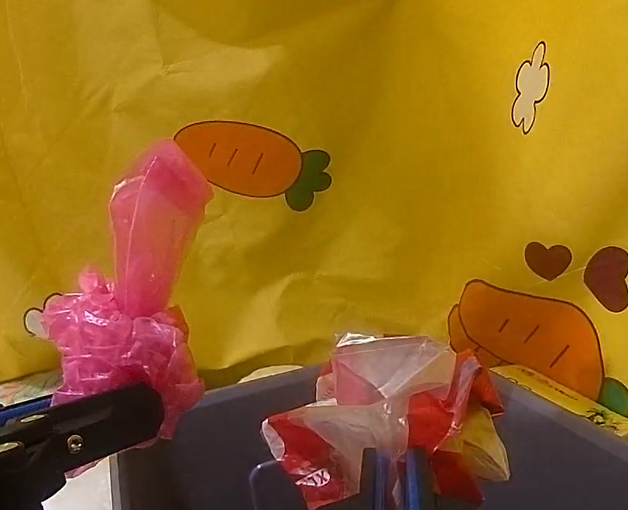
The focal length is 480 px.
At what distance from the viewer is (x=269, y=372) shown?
438 mm

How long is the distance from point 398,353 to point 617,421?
0.274 meters

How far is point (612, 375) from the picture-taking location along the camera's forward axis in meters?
0.309

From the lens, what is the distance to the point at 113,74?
0.459 metres

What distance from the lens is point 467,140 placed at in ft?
1.317

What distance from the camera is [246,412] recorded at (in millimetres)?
296

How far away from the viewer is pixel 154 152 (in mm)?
159

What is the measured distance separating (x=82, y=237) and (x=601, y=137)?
0.459m

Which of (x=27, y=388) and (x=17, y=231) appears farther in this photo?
(x=27, y=388)

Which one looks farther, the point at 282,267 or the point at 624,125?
the point at 282,267

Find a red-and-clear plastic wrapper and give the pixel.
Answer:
[396,416]

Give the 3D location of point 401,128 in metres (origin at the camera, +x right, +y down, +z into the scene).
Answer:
(0.086, -0.132, 0.478)

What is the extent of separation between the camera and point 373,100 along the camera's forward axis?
0.485 metres

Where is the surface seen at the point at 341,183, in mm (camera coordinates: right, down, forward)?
(28, -78, 516)

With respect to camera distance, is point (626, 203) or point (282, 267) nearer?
point (626, 203)

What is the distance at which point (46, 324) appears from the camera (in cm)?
14.6

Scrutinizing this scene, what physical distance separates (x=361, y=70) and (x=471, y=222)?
0.203m

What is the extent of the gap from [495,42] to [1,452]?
0.405m
